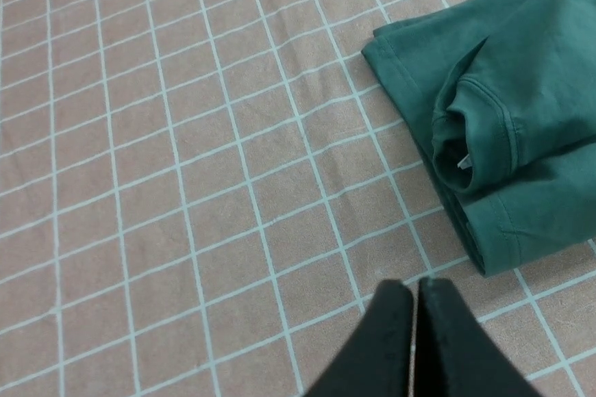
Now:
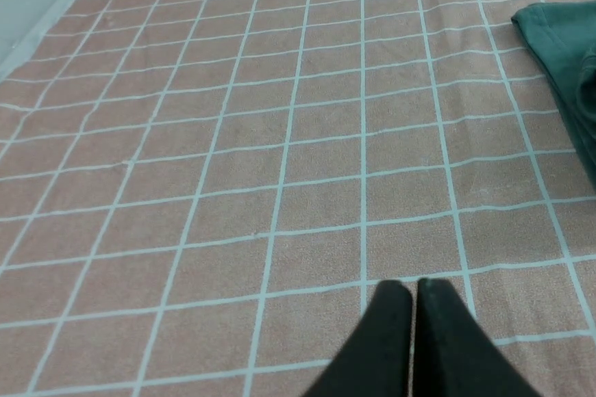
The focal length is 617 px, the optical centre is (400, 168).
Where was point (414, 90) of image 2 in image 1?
[293, 164]
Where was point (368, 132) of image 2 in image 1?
[264, 223]
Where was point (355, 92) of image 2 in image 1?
[239, 174]
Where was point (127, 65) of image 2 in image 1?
[3, 183]
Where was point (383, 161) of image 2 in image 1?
[286, 255]
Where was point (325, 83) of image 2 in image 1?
[207, 167]
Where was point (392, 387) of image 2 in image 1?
on the gripper
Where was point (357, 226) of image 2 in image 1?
[282, 336]
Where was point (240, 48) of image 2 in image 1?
[109, 135]
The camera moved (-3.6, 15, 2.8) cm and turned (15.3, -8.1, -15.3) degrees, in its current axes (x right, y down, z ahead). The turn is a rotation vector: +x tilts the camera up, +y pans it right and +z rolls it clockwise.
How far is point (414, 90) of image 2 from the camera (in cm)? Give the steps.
Match in image 1: (293, 164)
Lens distortion: small
Without the rotation = (293, 164) rotated by (-15.3, 8.1, 15.3) degrees = (362, 312)
Parallax in y = 312 − 90 = 222 px
Pixels from centre = 312 − 168 = 144 px
Depth = (focal length × move down − pixels from centre × move ahead) / parallax = (617 × 15 − 144 × 2.8) / 222 = (9255 − 403.2) / 222 = 8851.8 / 222 = 39.9 cm
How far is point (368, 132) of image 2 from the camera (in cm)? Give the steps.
Match in image 1: (264, 223)
Lens distortion: small
Without the rotation = (264, 223) rotated by (-15.3, 8.1, 15.3) degrees = (316, 364)
Parallax in y = 364 − 132 = 232 px
Pixels from centre = 364 − 168 = 196 px
Depth = (focal length × move down − pixels from centre × move ahead) / parallax = (617 × 15 − 196 × 2.8) / 232 = (9255 − 548.8) / 232 = 8706.2 / 232 = 37.5 cm
